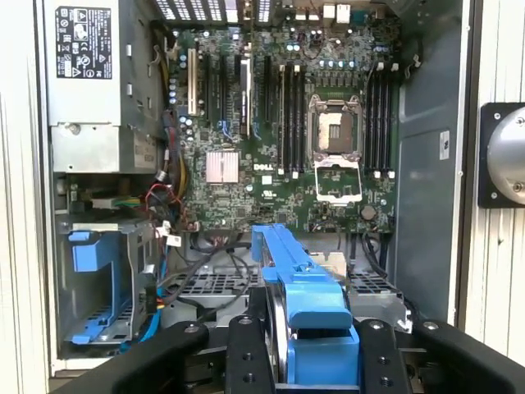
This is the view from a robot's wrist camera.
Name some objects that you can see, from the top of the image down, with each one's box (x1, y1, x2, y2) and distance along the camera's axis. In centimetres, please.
1. green motherboard: [170, 16, 399, 232], 44.7 cm
2. black RAM slot: [203, 54, 213, 123], 43.3 cm
3. black RAM slot: [219, 55, 228, 121], 43.8 cm
4. black RAM slot: [263, 56, 273, 122], 44.0 cm
5. black RAM slot: [290, 65, 299, 172], 44.7 cm
6. black RAM slot: [283, 65, 291, 172], 43.6 cm
7. black RAM slot: [297, 67, 306, 172], 44.0 cm
8. black RAM slot: [375, 71, 385, 170], 45.5 cm
9. black RAM slot: [368, 71, 377, 170], 45.1 cm
10. black RAM slot: [382, 72, 391, 171], 45.1 cm
11. black RAM slot: [363, 76, 372, 170], 45.2 cm
12. blue plastic drive bracket: [252, 224, 359, 385], 9.8 cm
13. blue plastic drive bracket: [68, 231, 126, 345], 31.6 cm
14. black cable: [362, 233, 388, 278], 48.4 cm
15. black cable: [349, 233, 358, 261], 48.3 cm
16. black cable: [379, 235, 389, 270], 48.4 cm

